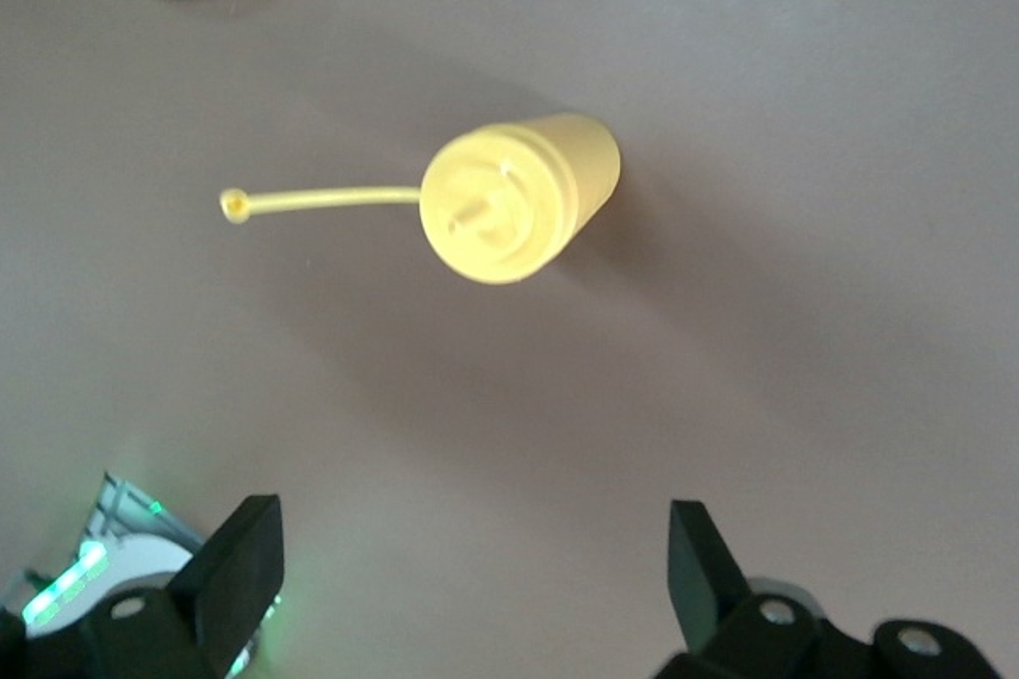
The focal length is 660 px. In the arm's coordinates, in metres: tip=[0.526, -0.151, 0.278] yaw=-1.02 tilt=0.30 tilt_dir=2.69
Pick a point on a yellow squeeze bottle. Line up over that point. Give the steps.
Yellow squeeze bottle: at (508, 190)
Going straight down, the gripper lands at: (613, 251)
Gap right in the picture ~ -0.021 m
Gap up in the picture ~ 0.065 m
Picture right, in the arm's axes = (cos(yaw), sin(yaw)) = (cos(-1.02), sin(-1.02)) = (0.523, -0.852)
Picture up, in the arm's axes = (-sin(yaw), cos(yaw)) = (0.852, 0.523)
Move = gap right * picture right + gap up * picture up = -0.021 * (0.523, -0.852) + 0.065 * (0.852, 0.523) = (0.044, 0.052) m
Target = tip + move = (0.526, -0.151) + (0.044, 0.052) = (0.570, -0.099) m
Length of the move = sqrt(0.044**2 + 0.052**2) = 0.068 m
Lined up before moving (within 0.02 m)? 0.068 >= 0.02, so no
